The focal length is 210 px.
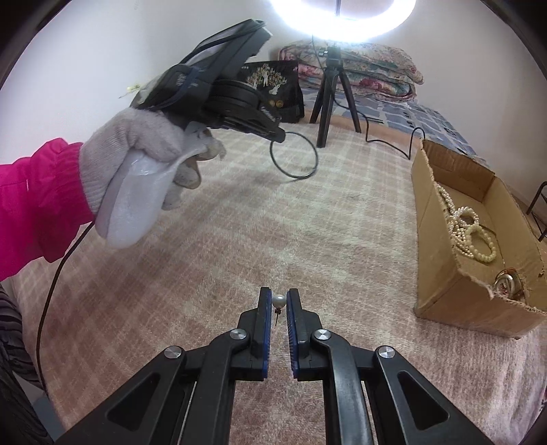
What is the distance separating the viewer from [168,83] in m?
0.090

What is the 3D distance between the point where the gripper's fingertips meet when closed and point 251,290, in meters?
0.041

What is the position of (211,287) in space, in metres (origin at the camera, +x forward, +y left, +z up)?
(0.166, 0.053, -0.041)

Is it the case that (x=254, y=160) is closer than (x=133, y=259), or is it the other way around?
(x=133, y=259)

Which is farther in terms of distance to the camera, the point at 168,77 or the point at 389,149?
the point at 389,149

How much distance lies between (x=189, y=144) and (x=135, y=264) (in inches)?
5.29

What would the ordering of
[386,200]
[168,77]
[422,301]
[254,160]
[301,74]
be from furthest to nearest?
[301,74] → [254,160] → [386,200] → [422,301] → [168,77]

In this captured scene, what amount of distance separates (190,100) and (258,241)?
13.5 cm

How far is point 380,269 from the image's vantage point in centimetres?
16.8

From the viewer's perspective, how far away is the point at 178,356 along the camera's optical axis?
0.059 meters

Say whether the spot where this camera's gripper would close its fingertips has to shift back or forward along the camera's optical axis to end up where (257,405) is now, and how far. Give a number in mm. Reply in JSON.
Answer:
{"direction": "back", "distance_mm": 24}

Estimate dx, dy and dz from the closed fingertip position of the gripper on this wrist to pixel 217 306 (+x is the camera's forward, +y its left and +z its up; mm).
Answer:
(26, 46, -17)

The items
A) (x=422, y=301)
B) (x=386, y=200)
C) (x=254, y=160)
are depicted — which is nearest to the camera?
(x=422, y=301)

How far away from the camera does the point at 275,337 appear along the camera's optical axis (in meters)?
0.138

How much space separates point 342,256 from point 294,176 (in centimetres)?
13.6

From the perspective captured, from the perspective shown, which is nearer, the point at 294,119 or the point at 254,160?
the point at 254,160

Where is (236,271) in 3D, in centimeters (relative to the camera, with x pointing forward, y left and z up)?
(17.6, 3.3, -2.8)

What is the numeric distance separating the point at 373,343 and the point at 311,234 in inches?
4.49

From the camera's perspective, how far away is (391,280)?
160 millimetres

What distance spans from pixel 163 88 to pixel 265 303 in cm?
13.7

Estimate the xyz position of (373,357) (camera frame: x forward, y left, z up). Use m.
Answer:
(0.062, -0.036, -0.044)

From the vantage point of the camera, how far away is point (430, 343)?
11.9 cm

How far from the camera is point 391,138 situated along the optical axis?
377 millimetres

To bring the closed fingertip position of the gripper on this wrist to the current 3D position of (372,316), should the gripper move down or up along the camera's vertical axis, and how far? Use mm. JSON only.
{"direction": "down", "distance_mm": 24}

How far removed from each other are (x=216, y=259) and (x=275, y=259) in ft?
0.173

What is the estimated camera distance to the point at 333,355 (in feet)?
0.206

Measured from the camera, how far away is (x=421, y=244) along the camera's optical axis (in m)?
0.171
